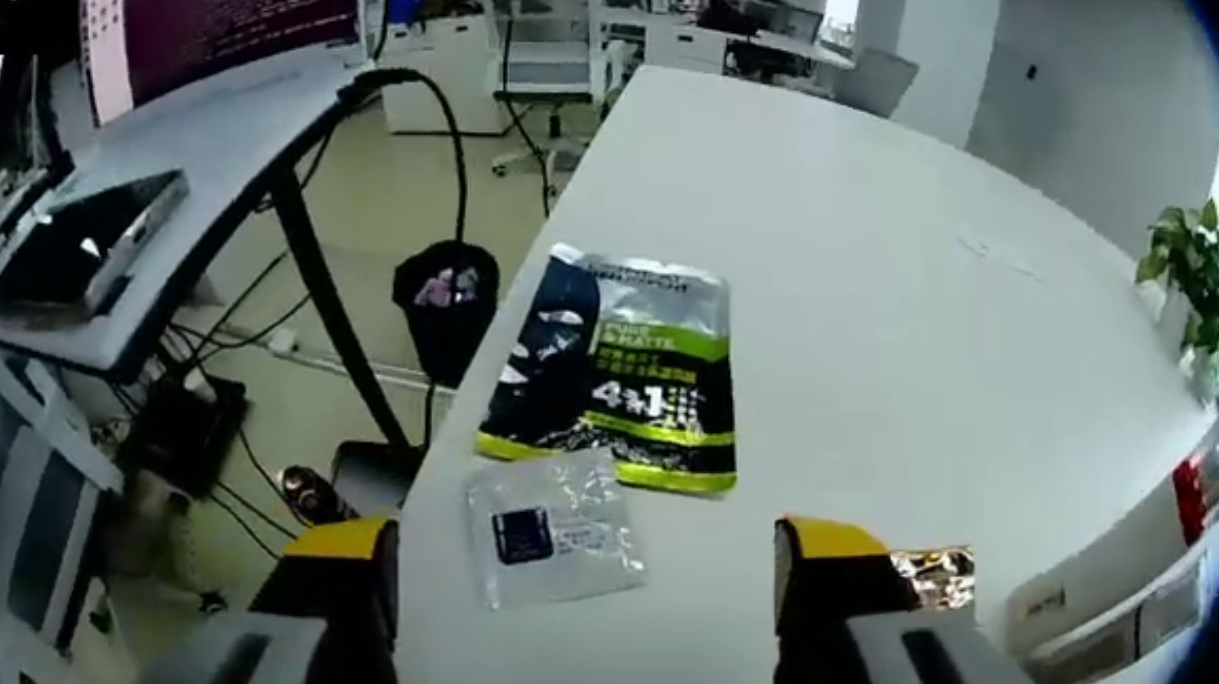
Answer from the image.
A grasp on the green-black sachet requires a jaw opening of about twelve centimetres.
